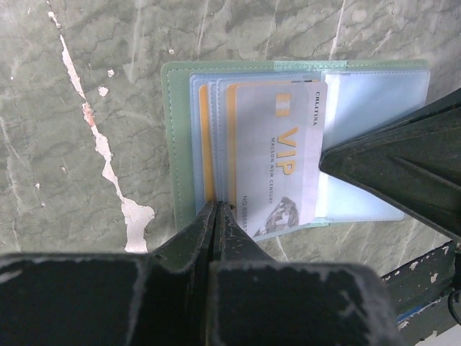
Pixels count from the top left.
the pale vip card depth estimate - 15.4 cm
